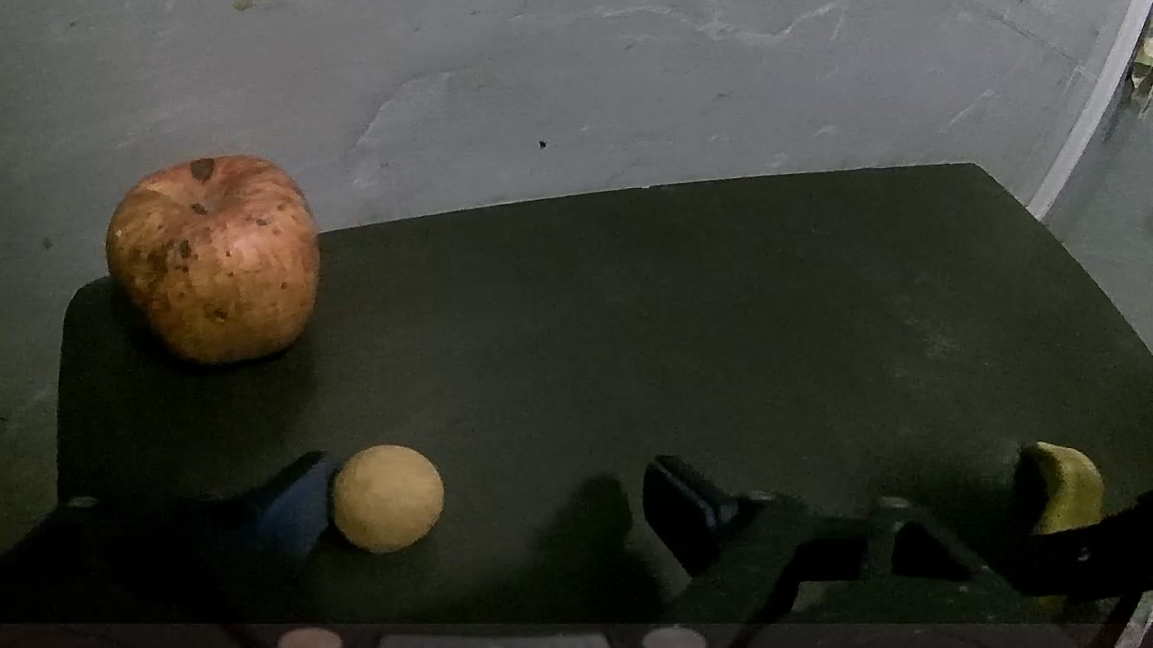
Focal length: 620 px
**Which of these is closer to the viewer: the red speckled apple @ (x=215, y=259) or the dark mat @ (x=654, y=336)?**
the red speckled apple

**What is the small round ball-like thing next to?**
The left gripper finger

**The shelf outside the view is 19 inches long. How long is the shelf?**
The shelf is 19 inches long.

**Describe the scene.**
A reddish, speckled apple sits at the back left of a dark flat surface, with a small pale tan ball nearer the camera. Dark gripper fingers reach in from the bottom, and a curved yellow object is partly hidden at the right. A scuffed grey surface lies behind.

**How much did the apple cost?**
I can't tell the apple's price from the photo.

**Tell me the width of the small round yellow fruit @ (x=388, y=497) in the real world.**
1.0 in

